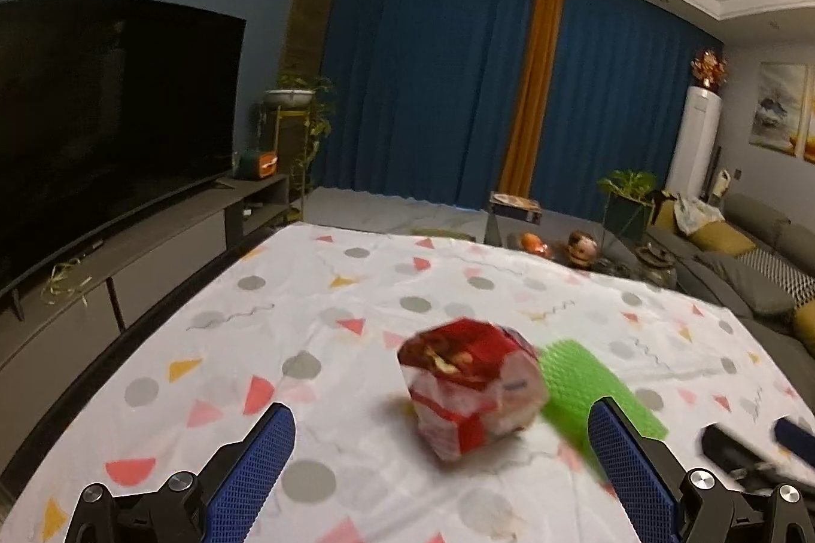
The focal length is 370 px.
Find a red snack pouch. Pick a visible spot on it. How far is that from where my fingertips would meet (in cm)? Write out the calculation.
Where the fingertips would meet: pixel (442, 399), depth ≈ 13.1 cm
Red snack pouch: pixel (474, 378), depth ≈ 20.2 cm
Ahead = object depth - fingertip depth = 20.2 - 13.1 = 7.1 cm
Right of the fingertips ≈ 1.8 cm
Down from the fingertips ≈ 0.7 cm
Total distance = sqrt(ahead^2 + right^2 + down^2) = sqrt(7.1^2 + 1.8^2 + 0.7^2) = 7.4 cm
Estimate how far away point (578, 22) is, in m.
2.269
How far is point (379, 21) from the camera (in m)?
2.378
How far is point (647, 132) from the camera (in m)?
2.668
